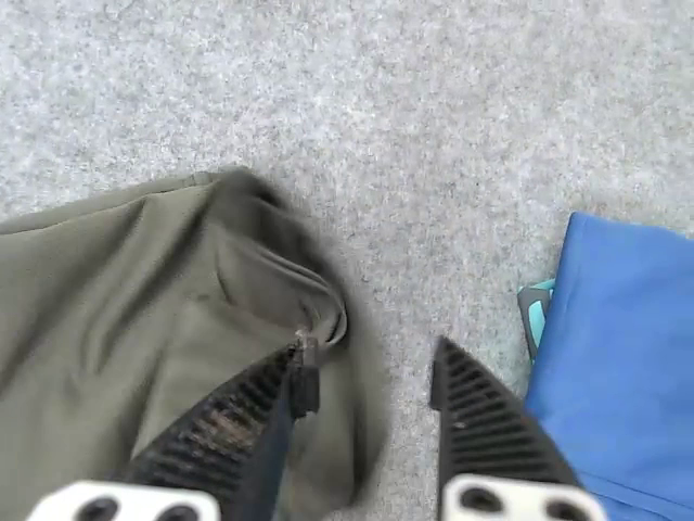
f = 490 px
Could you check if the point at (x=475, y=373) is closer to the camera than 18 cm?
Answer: yes
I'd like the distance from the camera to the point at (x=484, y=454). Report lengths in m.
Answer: 0.085 m.
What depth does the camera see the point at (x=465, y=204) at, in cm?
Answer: Around 28.1 cm.
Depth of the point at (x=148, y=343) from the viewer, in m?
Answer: 0.220 m from the camera.
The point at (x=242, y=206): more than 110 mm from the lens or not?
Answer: yes
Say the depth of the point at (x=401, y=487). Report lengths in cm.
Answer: The point at (x=401, y=487) sits about 24.7 cm away.
